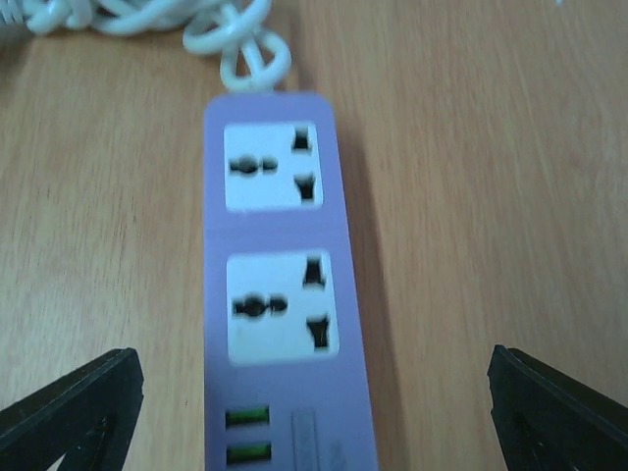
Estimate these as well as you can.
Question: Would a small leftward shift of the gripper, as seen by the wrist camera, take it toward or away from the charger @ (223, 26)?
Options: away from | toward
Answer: toward

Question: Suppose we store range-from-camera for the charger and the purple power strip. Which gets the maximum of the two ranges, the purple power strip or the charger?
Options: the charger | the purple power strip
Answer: the charger

